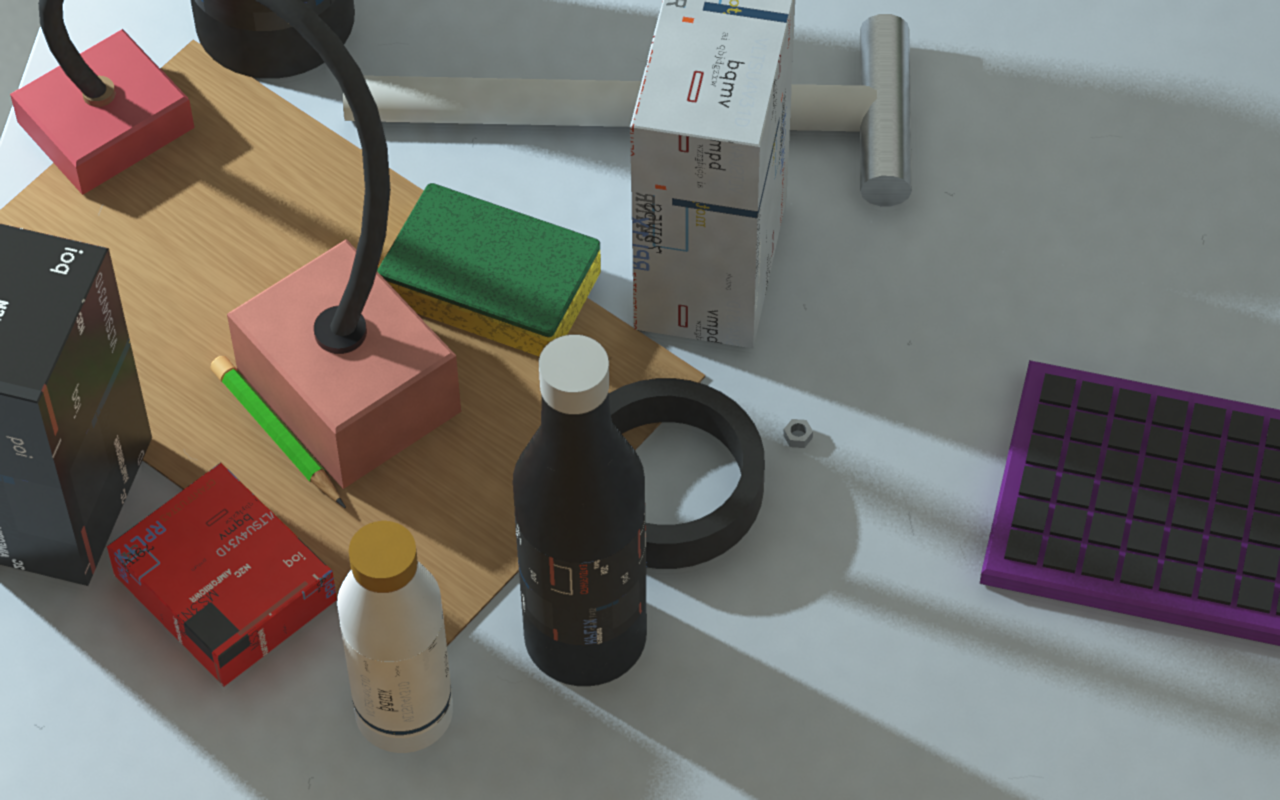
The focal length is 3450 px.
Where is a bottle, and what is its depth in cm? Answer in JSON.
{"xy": [394, 641], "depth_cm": 155.4}
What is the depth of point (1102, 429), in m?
1.719
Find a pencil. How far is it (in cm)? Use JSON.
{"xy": [274, 426], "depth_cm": 173.1}
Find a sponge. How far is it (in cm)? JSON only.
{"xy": [491, 269], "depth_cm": 176.2}
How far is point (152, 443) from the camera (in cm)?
173.7
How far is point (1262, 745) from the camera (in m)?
1.639
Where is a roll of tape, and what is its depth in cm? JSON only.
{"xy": [724, 427], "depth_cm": 172.0}
